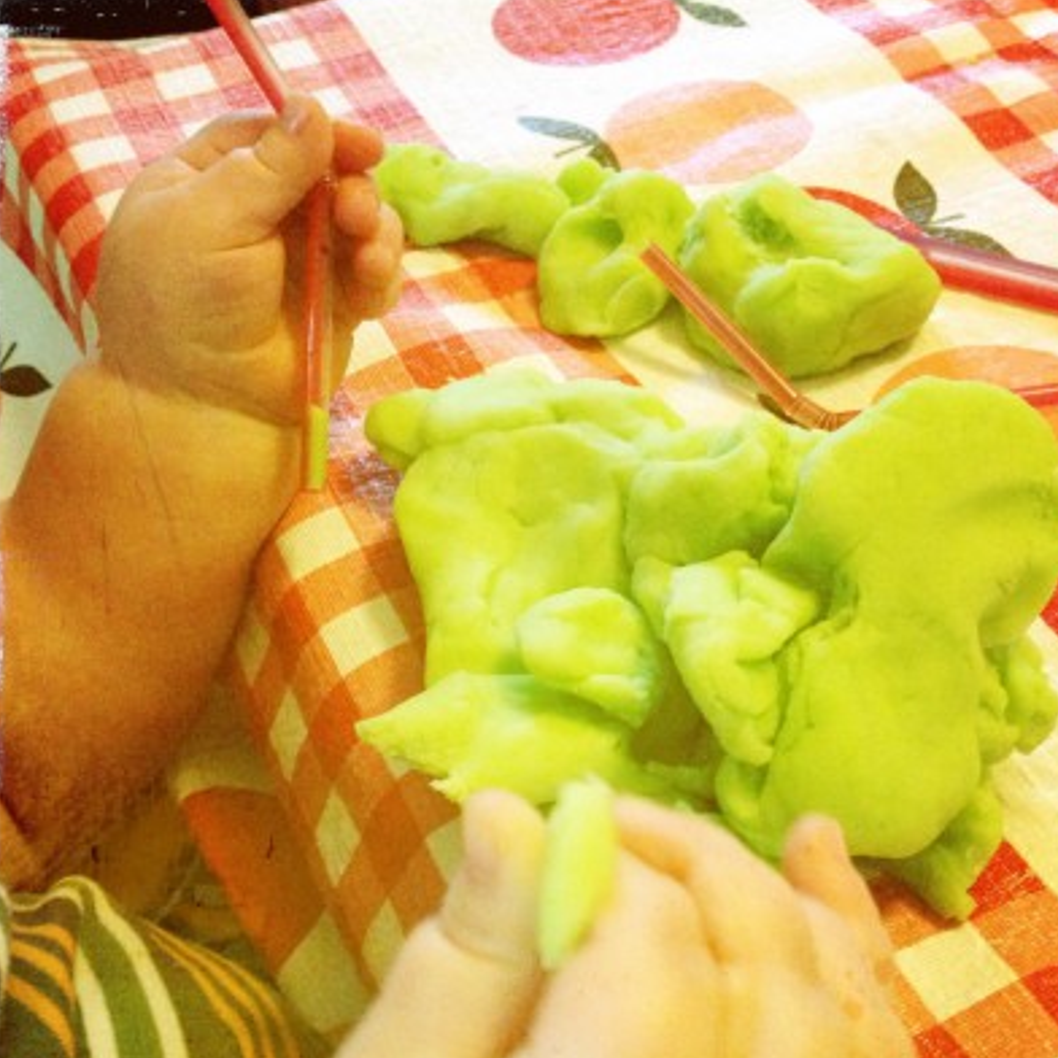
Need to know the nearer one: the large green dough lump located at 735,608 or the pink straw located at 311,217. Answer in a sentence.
In the comparison between the large green dough lump located at 735,608 and the pink straw located at 311,217, the closer to the camera is the large green dough lump.
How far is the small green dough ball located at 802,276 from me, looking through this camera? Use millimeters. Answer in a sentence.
The distance between the lens and the small green dough ball located at 802,276 is 571 millimeters.
